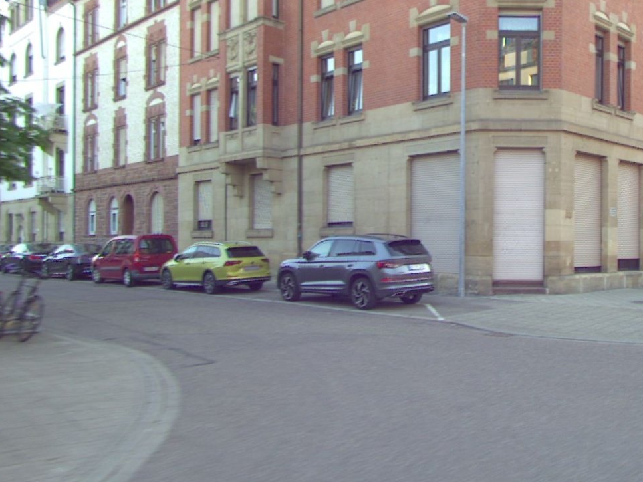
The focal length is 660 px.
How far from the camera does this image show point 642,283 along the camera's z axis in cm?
1955

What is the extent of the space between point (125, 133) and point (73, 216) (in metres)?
7.61

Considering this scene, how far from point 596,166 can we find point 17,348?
15449mm

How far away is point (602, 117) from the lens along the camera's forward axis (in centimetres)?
1819

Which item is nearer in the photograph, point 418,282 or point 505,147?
point 418,282

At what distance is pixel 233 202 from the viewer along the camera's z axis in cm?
2595

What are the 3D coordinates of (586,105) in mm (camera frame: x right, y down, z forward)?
(7323, -3615, 17626)

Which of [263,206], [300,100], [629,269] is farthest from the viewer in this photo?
[263,206]

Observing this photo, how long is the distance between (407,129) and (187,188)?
42.3 ft

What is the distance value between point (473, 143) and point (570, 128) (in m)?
2.65

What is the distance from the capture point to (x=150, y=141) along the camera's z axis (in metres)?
32.0

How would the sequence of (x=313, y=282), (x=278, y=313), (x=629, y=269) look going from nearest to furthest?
(x=278, y=313), (x=313, y=282), (x=629, y=269)

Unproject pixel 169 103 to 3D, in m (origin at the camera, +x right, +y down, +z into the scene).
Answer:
(-6.67, -5.90, 30.16)

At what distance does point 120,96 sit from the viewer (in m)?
33.9

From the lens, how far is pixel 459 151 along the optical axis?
58.9 feet

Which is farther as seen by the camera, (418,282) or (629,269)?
(629,269)

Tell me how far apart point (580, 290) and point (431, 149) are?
18.2 feet

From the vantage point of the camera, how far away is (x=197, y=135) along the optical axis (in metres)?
28.7

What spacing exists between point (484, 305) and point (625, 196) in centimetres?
787

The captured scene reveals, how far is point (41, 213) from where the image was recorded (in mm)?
42045

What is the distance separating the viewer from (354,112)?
21.0 m

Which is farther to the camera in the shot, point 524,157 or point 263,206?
point 263,206

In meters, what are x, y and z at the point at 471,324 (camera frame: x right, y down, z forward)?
(2.87, 1.54, 12.46)
